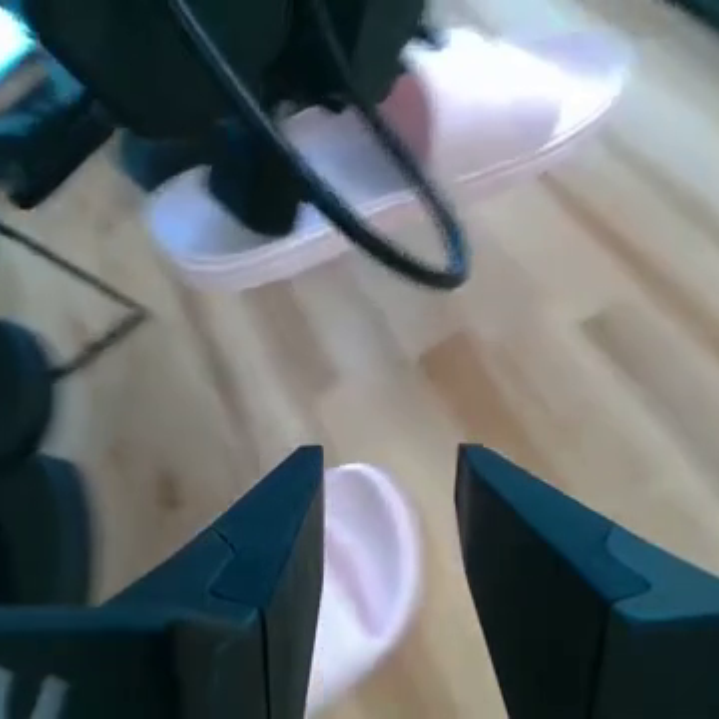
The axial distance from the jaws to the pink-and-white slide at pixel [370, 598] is 20.9 cm.
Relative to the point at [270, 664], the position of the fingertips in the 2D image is higher.
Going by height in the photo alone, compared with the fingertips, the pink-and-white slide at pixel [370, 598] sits lower.
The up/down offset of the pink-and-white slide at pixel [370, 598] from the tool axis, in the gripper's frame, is 20.7 cm down.
